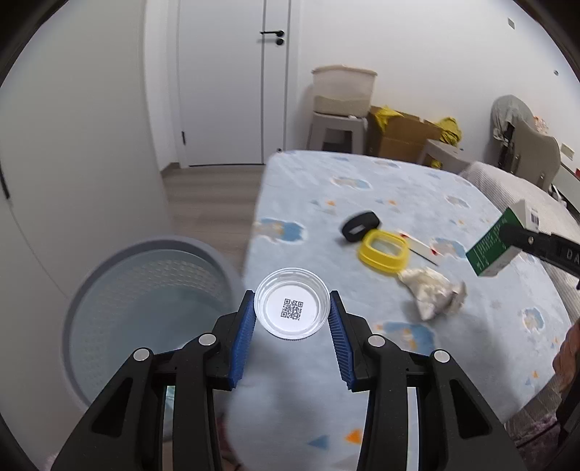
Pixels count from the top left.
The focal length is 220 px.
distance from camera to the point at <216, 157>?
1538 mm

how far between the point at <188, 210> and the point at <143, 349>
1227 mm

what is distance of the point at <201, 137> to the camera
1427 mm

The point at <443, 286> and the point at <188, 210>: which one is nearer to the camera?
the point at <443, 286>

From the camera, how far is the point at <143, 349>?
65 mm

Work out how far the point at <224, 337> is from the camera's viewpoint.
82 mm

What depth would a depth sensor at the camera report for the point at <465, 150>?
1272 mm

